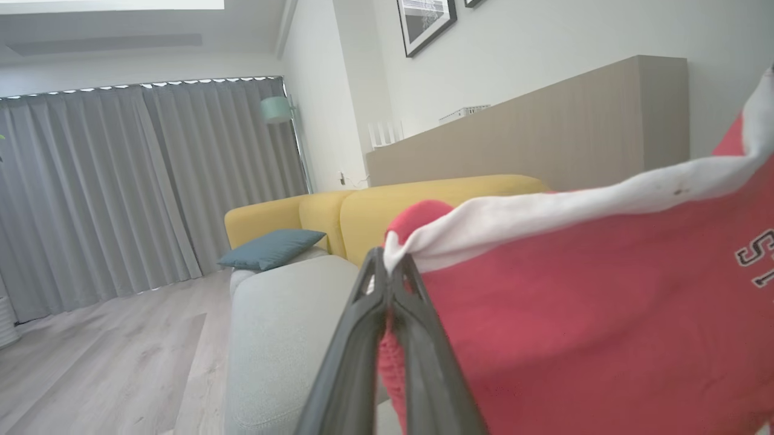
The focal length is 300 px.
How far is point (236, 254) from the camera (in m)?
1.696
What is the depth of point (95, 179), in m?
2.796
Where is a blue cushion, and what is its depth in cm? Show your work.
Location: (272, 248)
Endpoints: (232, 267), (320, 231)
Size in pixels = sqrt((320 - 232)**2 + (267 - 231)**2) = 95 px
Real size ~ 53.9 cm
Distance from the camera = focal length * real size / size in pixels = 300 * 53.9 / 95 = 170.2 cm
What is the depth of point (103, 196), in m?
2.829
